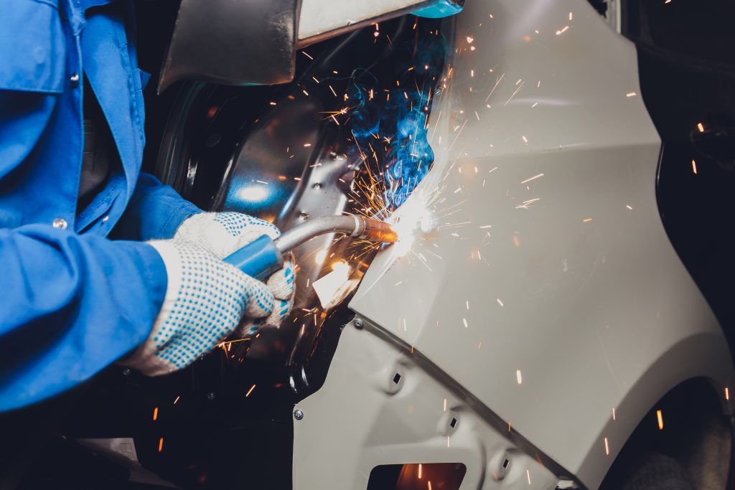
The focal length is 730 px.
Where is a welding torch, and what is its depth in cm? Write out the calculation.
Position in the image: (315, 227)
Opposite edges: (224, 261), (386, 222)
Size in pixels = sqrt((386 - 224)**2 + (261 - 222)**2) = 167 px
True size ~ 16.4 cm
Distance from the camera = focal length * true size / size in pixels = 730 * 16.4 / 167 = 71.7 cm
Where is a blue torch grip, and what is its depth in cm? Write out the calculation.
Position in the image: (257, 257)
Opposite edges: (224, 261), (282, 255)
Size in pixels = sqrt((282 - 224)**2 + (261 - 255)**2) = 58 px
True size ~ 5.7 cm
Distance from the camera = focal length * true size / size in pixels = 730 * 5.7 / 58 = 71.7 cm
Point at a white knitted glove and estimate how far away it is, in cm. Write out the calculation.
Position in the image: (196, 308)
Opposite edges: (143, 372), (232, 267)
Size in pixels = sqrt((232 - 143)**2 + (372 - 267)**2) = 138 px
True size ~ 12.7 cm
Distance from the camera = focal length * true size / size in pixels = 730 * 12.7 / 138 = 67.2 cm
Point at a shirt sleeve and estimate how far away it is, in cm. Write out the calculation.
Position in the image: (153, 211)
Opposite edges: (113, 234), (181, 196)
Size in pixels = sqrt((181 - 113)**2 + (234 - 196)**2) = 78 px
True size ~ 9.1 cm
Distance from the camera = focal length * true size / size in pixels = 730 * 9.1 / 78 = 85.2 cm
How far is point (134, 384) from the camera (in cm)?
85.6
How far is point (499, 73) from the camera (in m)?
0.79
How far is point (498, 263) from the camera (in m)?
0.75
